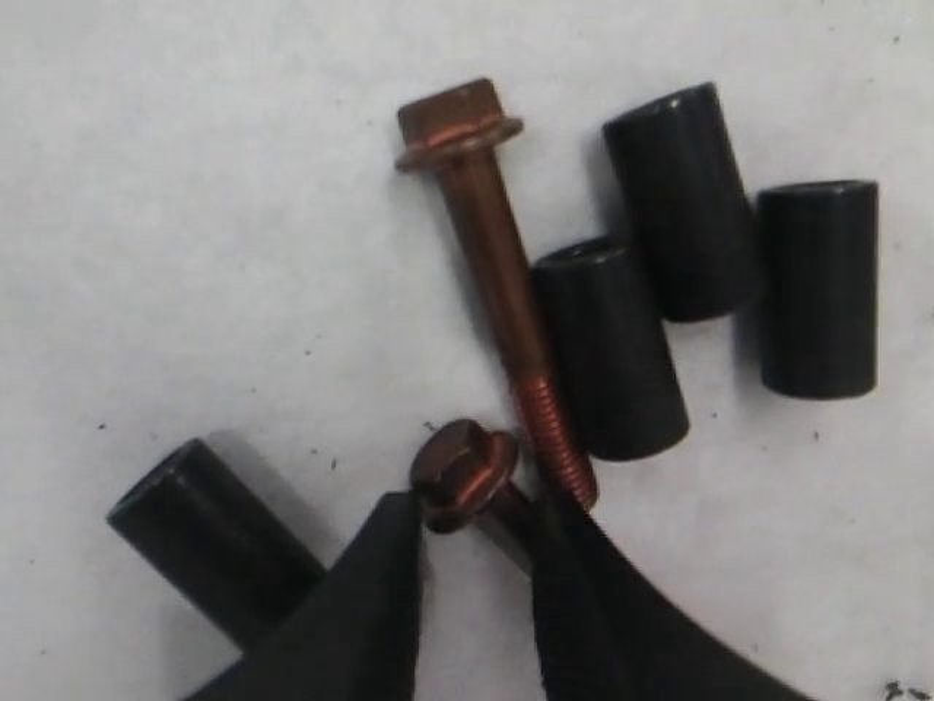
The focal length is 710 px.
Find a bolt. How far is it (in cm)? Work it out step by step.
Pixel: (464, 466)
Edge pixels: (411, 468), (518, 487)
Span in the image = sqrt((518 - 411)**2 + (487 - 468)**2) = 109 px
Physical span ~ 1.8 cm
Depth = focal length * physical span / span in the image = 710 * 1.8 / 109 = 11.7 cm
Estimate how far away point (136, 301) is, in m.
0.11
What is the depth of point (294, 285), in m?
0.11
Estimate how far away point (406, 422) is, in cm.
11.9
